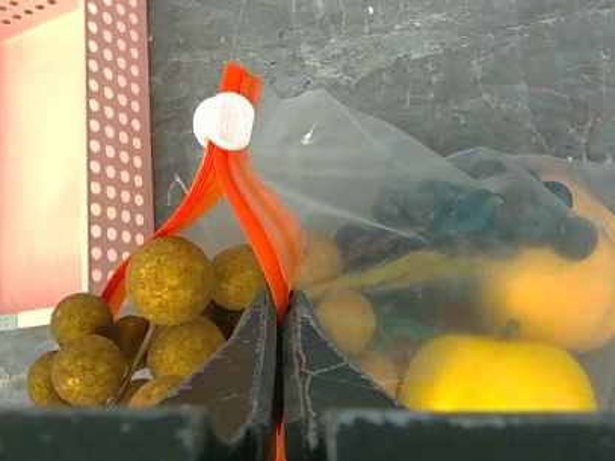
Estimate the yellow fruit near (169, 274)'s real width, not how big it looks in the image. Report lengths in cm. Best guess: 2.5 cm.
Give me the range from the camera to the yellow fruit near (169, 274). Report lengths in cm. Maybe 17.4 cm.
